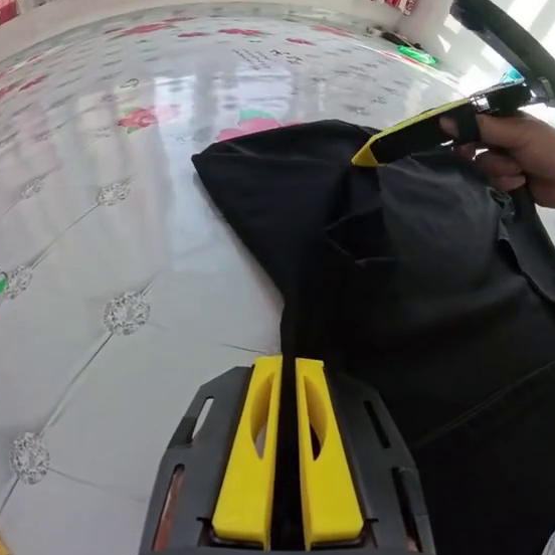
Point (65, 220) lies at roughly 205 mm from the camera.
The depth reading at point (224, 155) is 247 mm.
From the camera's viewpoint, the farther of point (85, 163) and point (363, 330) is point (85, 163).
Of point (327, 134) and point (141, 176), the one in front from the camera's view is point (141, 176).
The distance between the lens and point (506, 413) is 162 mm.
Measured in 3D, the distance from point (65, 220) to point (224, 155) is 146 mm.
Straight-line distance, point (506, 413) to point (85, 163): 452 mm.
